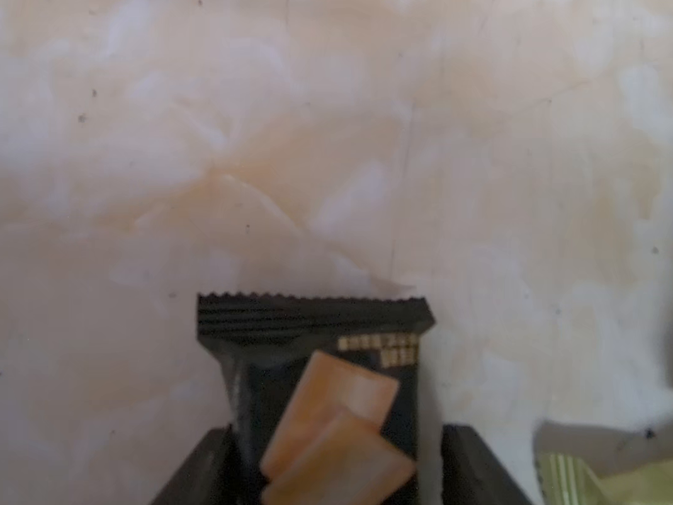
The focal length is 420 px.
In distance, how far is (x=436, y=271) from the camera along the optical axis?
0.370 feet

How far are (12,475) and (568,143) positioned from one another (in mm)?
163

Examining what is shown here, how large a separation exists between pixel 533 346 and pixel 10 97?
156 millimetres

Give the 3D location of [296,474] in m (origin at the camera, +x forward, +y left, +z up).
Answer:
(0.084, 0.007, -0.039)

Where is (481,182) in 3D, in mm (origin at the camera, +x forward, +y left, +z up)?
(115, -40, 18)

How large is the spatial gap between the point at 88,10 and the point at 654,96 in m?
0.17

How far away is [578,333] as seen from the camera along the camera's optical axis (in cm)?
11.2

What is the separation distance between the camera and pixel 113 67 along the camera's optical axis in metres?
0.12

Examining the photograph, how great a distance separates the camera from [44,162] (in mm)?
115

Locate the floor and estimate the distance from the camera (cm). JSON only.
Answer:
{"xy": [183, 97], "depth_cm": 11.7}

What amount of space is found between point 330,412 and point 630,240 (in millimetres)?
91

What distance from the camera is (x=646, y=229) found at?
0.11 m

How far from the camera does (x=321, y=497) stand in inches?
3.31

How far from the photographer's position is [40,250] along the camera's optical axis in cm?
11.2

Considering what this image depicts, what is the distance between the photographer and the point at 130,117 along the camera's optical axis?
116 millimetres
